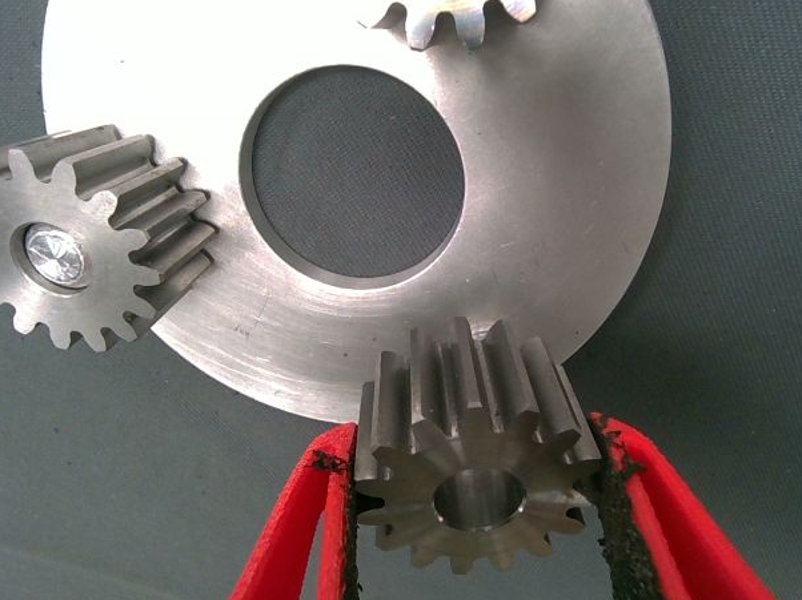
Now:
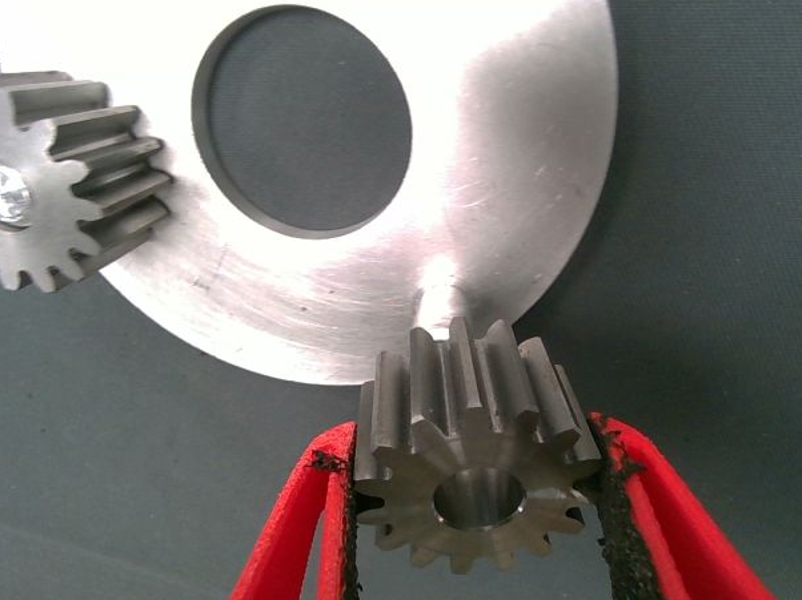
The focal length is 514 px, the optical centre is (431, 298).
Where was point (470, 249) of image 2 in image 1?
[516, 301]
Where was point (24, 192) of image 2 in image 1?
[79, 257]
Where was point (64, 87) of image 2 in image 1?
[118, 148]
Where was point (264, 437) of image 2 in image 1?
hidden
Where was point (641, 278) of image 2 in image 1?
[678, 326]
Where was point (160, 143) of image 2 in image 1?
[207, 195]
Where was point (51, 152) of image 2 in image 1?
[110, 220]
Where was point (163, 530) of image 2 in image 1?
[187, 557]
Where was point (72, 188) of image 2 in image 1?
[130, 254]
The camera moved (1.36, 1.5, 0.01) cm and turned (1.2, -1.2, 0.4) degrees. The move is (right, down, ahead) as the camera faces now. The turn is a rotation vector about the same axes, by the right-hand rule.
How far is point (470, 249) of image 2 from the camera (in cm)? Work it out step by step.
In image 1: (516, 301)
Lens distortion: small
Without the rotation = (516, 301) rotated by (-1.2, 1.2, -0.4) degrees = (527, 311)
Shift in y = 311 - 249 = 62 px
Pixels from centre = 311 - 298 = 13 px
Depth = (focal length * move down - pixels from centre * move ahead) / shift = (514 * 1.5 - 13 * 0.01) / 62 = (771 - 0.13) / 62 = 770.87 / 62 = 12.4 cm
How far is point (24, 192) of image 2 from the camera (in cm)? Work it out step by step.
In image 1: (79, 257)
Lens distortion: small
Without the rotation = (79, 257) rotated by (-1.2, 1.2, -0.4) degrees = (95, 271)
Shift in y = 271 - 192 = 79 px
Pixels from centre = 271 - 298 = -27 px
Depth = (focal length * move down - pixels from centre * move ahead) / shift = (514 * 1.5 - (-27) * 0.01) / 79 = (771 - (-0.27)) / 79 = 771.27 / 79 = 9.8 cm
